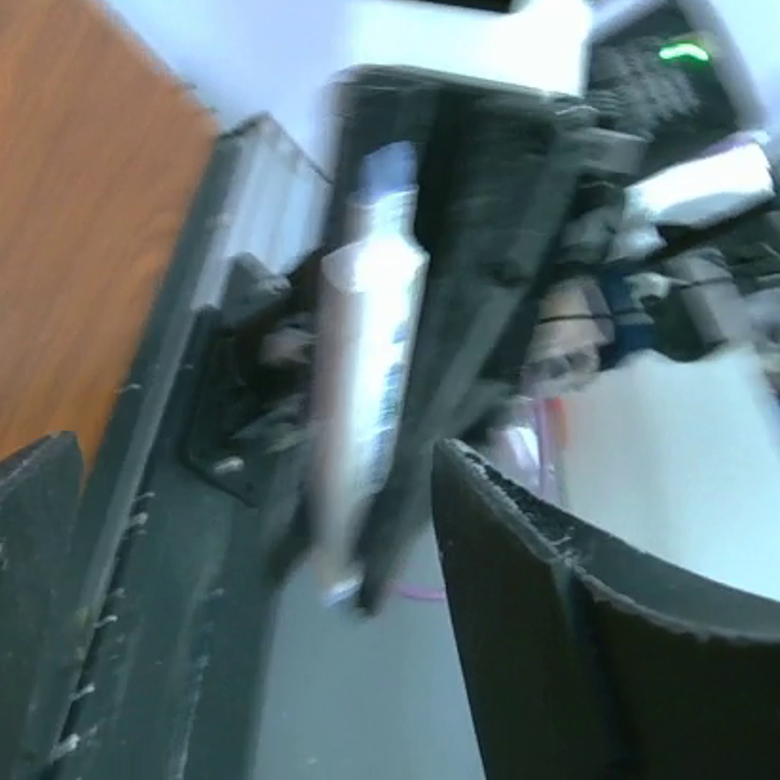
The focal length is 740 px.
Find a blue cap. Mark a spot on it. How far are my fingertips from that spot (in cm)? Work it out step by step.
Where the fingertips would meet: pixel (251, 453), depth ≈ 14.8 cm
Blue cap: pixel (388, 171), depth ≈ 18.1 cm
Forward = object depth − fingertip depth = 18.1 − 14.8 = 3.3 cm
Right of the fingertips ≈ 3.1 cm
Down from the fingertips ≈ -6.3 cm
Distance = √(forward² + right² + down²) = √(3.3² + 3.1² + (-6.3)²) = 7.8 cm
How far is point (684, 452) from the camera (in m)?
2.366
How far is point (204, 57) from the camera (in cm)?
67.8
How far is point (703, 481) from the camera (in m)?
2.267
